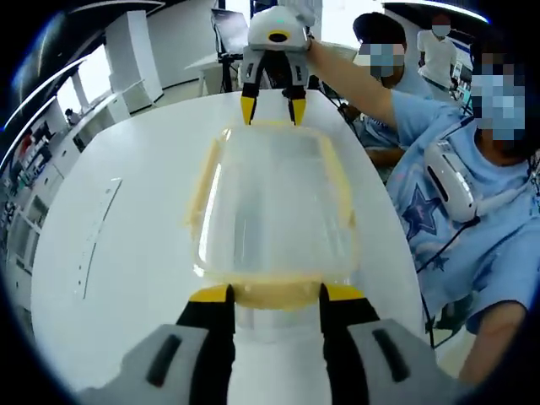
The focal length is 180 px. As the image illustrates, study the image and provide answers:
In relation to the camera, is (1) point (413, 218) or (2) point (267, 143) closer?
(2) point (267, 143)

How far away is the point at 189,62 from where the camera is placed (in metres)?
2.875

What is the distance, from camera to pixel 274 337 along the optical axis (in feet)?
0.498

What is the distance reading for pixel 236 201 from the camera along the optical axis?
21.0cm

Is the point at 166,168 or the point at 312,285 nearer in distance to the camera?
the point at 312,285

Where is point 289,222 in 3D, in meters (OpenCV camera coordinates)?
(0.017, 0.023, 0.197)

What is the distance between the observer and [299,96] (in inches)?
8.49

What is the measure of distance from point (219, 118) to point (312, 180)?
349mm

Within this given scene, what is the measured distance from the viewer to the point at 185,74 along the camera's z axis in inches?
122.53

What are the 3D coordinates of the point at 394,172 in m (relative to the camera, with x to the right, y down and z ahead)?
(0.293, -0.072, 0.358)

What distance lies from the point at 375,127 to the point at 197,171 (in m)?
0.764

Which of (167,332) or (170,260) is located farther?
(170,260)

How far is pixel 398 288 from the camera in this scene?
0.561 ft

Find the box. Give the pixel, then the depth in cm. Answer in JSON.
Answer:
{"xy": [274, 210], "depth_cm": 20.7}

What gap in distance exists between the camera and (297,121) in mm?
233

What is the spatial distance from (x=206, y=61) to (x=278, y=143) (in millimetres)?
2174

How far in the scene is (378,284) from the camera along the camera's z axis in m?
0.179

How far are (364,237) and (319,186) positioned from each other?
0.096 meters
